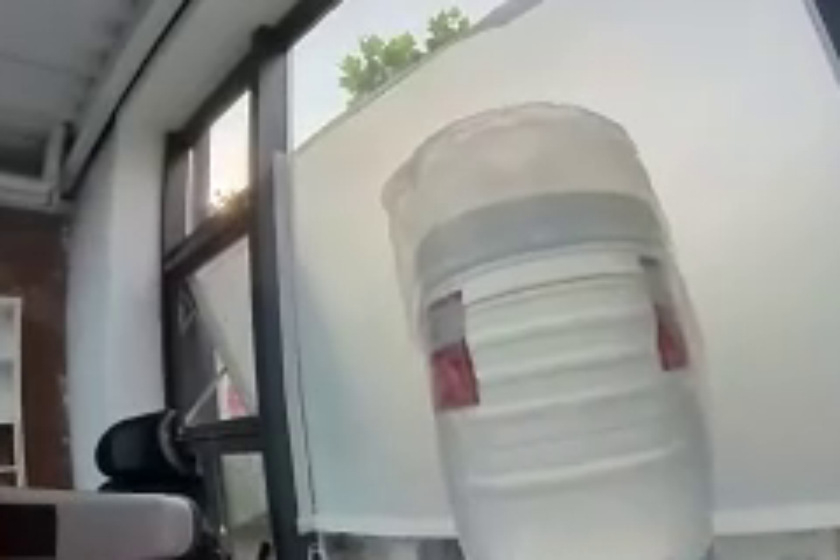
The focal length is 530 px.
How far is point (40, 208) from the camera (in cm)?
259.6
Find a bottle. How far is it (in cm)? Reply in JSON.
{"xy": [554, 341], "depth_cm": 40.4}
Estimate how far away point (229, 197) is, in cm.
194.1
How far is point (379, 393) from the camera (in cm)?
140.1
